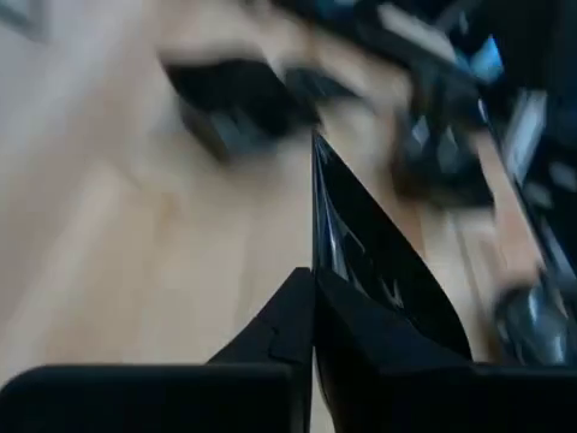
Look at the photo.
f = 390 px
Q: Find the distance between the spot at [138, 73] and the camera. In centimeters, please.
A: 26.8 cm
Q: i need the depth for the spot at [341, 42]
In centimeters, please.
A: 44.7 cm
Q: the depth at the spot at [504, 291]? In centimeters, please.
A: 26.2 cm
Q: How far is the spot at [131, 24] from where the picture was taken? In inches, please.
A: 11.7 in
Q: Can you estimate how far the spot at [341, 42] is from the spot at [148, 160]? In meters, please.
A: 0.311 m
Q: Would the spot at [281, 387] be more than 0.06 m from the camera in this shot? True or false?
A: false
